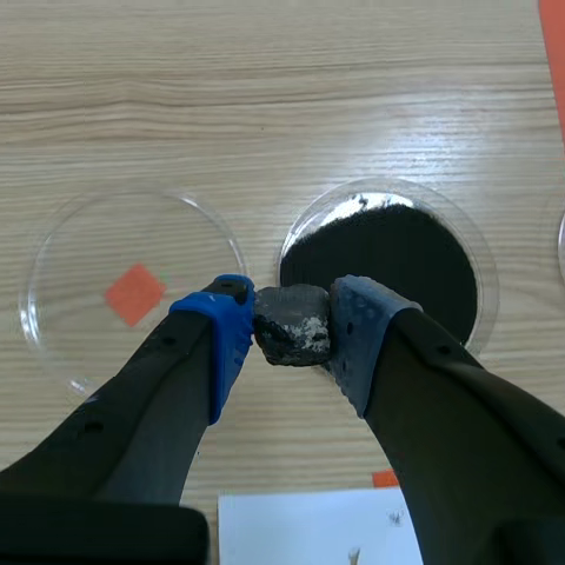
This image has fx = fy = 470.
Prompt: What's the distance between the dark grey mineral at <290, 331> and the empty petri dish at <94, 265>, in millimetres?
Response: 92 mm

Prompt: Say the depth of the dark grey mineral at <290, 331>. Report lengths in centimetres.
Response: 14.9 cm

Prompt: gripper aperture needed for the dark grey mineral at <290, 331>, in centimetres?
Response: 2.5 cm

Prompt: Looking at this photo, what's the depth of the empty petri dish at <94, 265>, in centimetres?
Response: 19.3 cm

